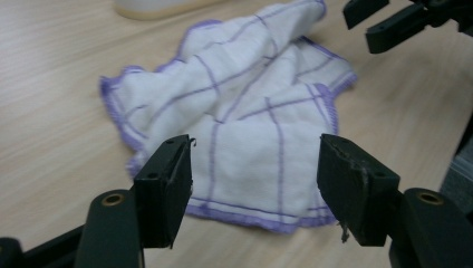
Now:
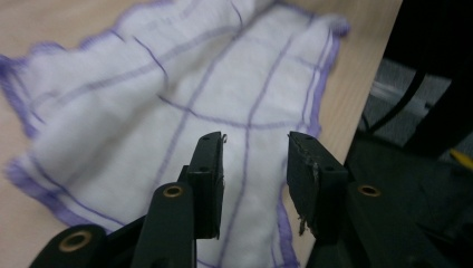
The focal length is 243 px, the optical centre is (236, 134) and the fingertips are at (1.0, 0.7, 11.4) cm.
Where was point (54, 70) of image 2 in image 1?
[141, 87]
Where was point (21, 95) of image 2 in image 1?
[118, 109]
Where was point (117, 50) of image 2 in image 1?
[185, 71]
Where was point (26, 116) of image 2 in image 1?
[122, 126]
